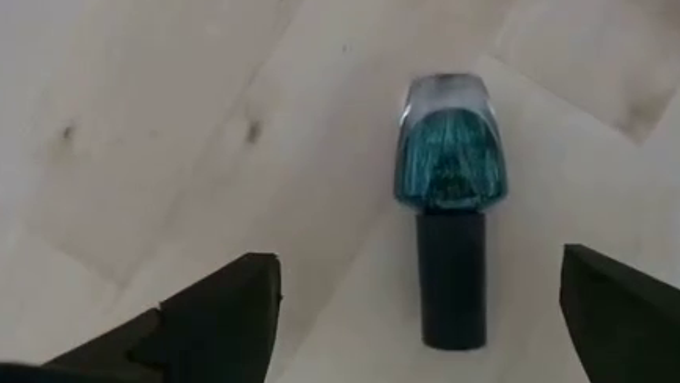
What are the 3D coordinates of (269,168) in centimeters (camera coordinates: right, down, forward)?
(-1.8, -0.6, 13.6)

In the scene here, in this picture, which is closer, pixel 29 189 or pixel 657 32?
pixel 657 32

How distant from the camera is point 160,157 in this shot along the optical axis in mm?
140

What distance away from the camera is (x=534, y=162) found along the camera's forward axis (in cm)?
12.8

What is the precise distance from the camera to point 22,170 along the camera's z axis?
14.4 centimetres

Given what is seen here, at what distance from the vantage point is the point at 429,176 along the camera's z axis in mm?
114

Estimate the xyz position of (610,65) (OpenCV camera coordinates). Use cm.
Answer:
(7.0, -3.3, 12.5)

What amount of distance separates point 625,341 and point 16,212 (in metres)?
0.151

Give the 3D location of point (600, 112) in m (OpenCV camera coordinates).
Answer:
(0.067, -0.020, 0.126)

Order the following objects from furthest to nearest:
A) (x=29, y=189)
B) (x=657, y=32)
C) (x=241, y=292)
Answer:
1. (x=29, y=189)
2. (x=657, y=32)
3. (x=241, y=292)

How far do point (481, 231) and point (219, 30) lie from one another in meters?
0.087

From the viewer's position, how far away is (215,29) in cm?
13.8

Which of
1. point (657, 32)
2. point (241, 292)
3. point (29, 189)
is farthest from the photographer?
point (29, 189)

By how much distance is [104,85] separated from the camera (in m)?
0.142

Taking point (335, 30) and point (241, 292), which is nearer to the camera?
point (241, 292)

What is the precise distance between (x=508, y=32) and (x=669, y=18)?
42 millimetres

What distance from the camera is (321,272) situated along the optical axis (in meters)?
0.134

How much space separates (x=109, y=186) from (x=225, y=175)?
0.032m

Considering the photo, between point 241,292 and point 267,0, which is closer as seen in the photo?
point 241,292

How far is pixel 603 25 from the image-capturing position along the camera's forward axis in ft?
0.412

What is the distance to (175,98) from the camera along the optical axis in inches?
5.48

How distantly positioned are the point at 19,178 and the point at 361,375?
0.108m

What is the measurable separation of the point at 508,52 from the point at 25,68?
0.132 metres
